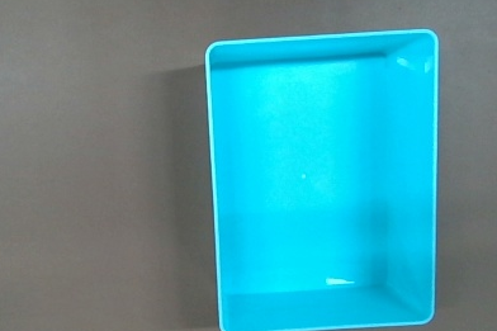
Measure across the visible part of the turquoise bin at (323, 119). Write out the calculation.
Physical size ≈ 25.1 cm
Edge pixels: (213, 188), (435, 177)
Size in pixels = √((435 − 213)² + (188 − 177)²) = 222 px
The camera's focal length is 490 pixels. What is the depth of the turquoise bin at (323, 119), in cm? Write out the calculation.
Distance from the camera = focal length × physical size / size in pixels = 490 × 25.1 / 222 = 55.4 cm
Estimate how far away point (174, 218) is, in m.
0.629
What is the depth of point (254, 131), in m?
0.611
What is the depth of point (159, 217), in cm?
62.9
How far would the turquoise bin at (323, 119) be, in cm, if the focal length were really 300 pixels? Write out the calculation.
Distance from the camera = focal length × physical size / size in pixels = 300 × 25.1 / 222 = 33.9 cm
